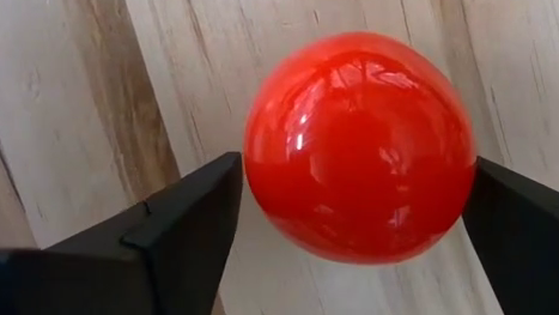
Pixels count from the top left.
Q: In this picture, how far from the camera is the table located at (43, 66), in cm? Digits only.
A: 10.7
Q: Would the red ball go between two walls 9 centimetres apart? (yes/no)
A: Yes
